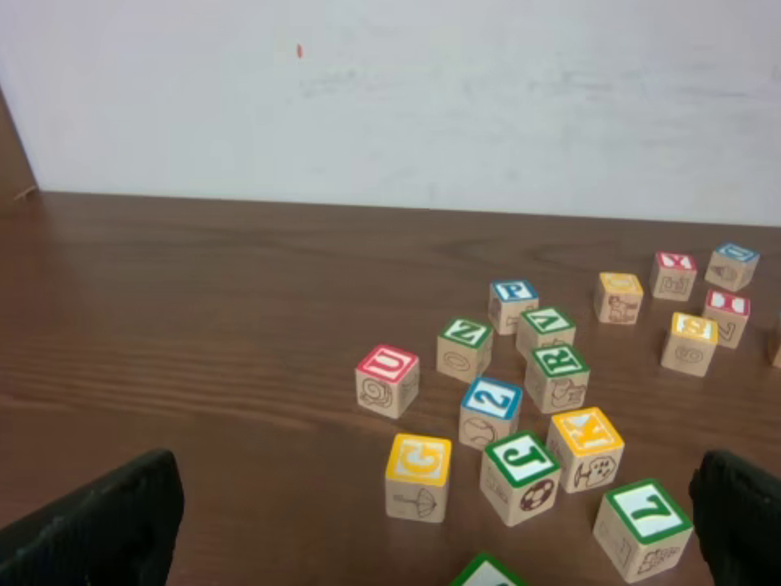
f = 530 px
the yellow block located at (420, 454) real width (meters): 0.029
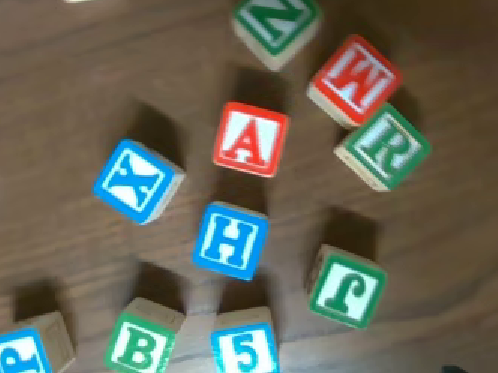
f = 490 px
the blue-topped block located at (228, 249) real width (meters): 0.031
